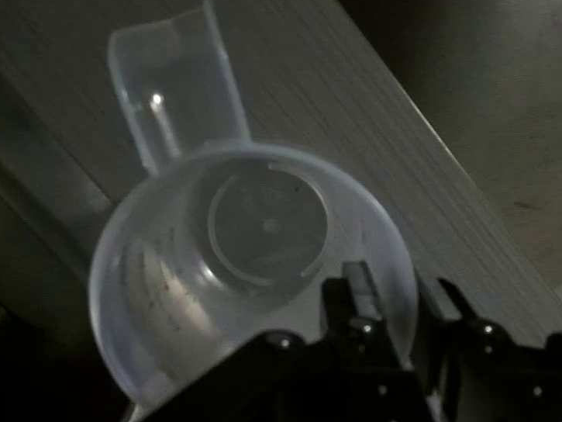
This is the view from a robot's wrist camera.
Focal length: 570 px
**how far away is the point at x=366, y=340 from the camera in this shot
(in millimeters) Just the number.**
123

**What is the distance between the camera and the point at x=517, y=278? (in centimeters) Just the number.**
22

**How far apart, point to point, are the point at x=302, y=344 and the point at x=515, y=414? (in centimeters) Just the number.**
4

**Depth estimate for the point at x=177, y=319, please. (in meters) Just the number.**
0.20

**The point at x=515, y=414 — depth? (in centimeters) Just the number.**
9

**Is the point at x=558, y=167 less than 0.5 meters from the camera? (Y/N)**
N

